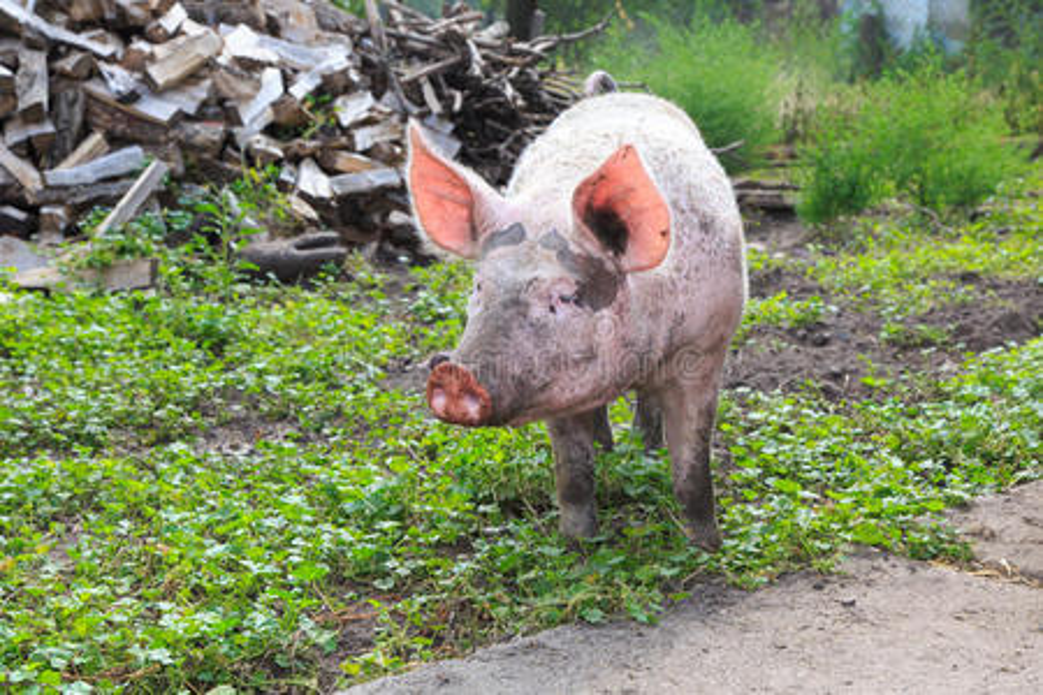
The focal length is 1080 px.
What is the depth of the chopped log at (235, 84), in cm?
784.4
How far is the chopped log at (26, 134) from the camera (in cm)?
711.7
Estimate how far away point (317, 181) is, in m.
7.891
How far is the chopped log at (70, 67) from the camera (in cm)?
724.6
